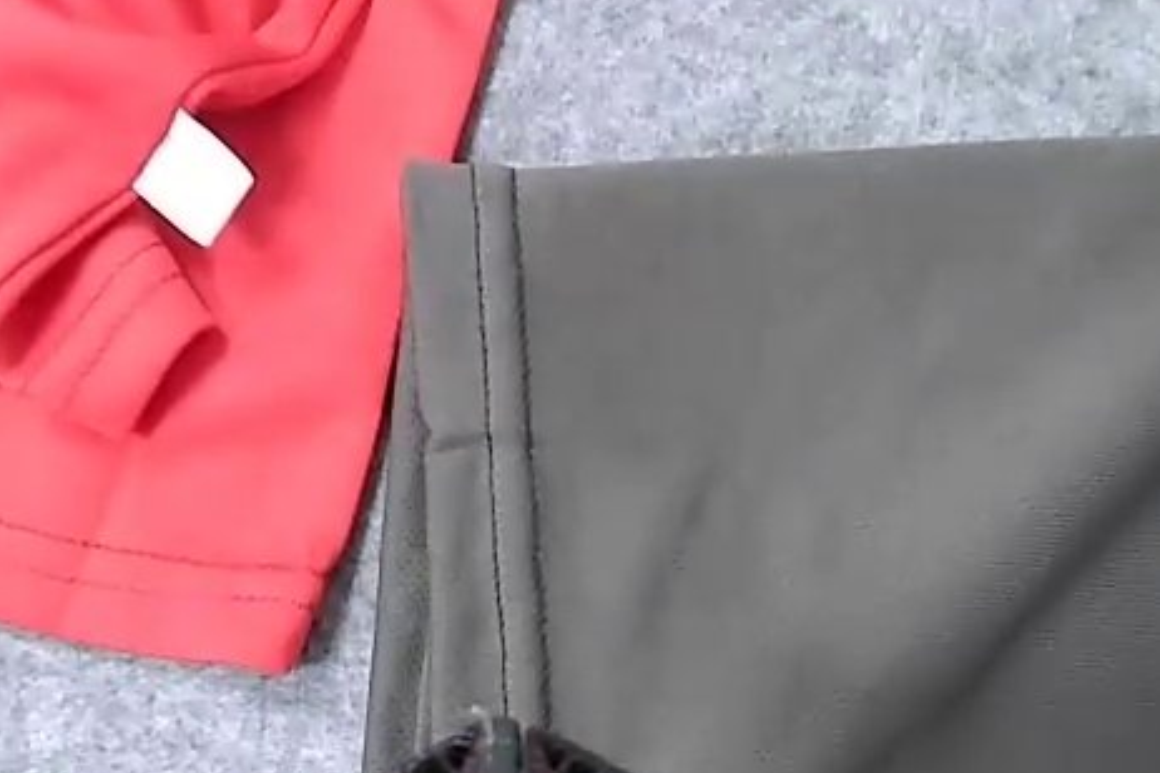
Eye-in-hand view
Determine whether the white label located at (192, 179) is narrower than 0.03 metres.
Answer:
Yes
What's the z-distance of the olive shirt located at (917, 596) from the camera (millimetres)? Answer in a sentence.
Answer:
The olive shirt located at (917, 596) appears at a camera distance of 181 millimetres.
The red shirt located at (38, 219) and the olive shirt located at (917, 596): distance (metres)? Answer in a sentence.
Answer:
distance from the red shirt located at (38, 219) to the olive shirt located at (917, 596) is roughly 0.155 metres
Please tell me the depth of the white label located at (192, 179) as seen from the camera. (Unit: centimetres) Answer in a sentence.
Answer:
The white label located at (192, 179) appears at a camera distance of 19.0 centimetres.
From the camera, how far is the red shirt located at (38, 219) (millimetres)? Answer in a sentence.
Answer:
The red shirt located at (38, 219) sits 189 millimetres from the camera.
